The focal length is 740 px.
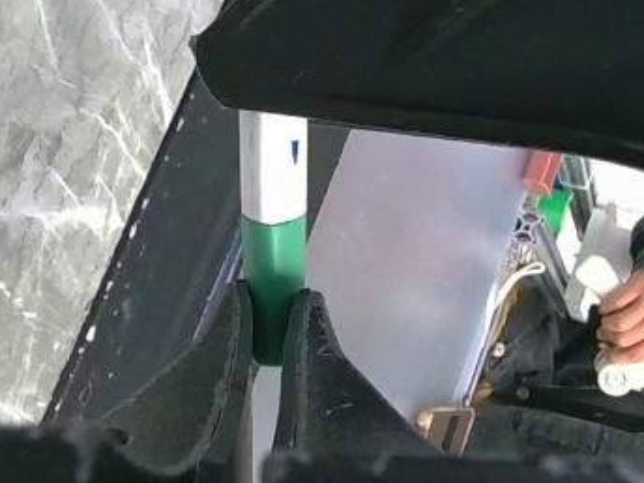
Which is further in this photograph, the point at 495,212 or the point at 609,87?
the point at 495,212

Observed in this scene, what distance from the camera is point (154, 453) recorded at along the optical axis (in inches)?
2.79

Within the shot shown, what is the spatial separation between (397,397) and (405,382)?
0.50 inches

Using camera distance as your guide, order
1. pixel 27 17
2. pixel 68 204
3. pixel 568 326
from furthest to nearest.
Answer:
pixel 568 326, pixel 68 204, pixel 27 17

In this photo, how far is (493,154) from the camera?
59.5 centimetres

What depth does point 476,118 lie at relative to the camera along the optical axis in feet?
0.339

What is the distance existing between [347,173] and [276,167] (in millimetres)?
251

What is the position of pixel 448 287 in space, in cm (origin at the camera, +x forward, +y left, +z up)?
(58.4, -10.0, -3.6)

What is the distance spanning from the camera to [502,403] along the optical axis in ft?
3.206

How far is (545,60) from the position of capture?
3.92 inches

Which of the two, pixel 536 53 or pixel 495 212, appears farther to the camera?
pixel 495 212

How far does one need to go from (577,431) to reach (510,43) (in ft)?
2.932

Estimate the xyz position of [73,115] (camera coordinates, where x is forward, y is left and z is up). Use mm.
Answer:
(221, 76, 39)

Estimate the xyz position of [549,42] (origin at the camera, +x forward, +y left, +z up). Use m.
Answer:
(0.099, -0.031, 0.027)

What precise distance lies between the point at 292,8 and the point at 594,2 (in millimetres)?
43

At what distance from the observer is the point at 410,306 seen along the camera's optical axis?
523mm

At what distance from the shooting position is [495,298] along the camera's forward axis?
71.5cm

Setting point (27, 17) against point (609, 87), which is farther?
point (27, 17)

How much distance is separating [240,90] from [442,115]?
32mm

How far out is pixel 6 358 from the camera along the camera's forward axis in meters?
0.225

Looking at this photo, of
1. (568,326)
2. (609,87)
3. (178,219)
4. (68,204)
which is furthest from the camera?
(568,326)

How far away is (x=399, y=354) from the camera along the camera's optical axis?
20.89 inches

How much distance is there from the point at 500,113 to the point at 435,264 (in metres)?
0.446
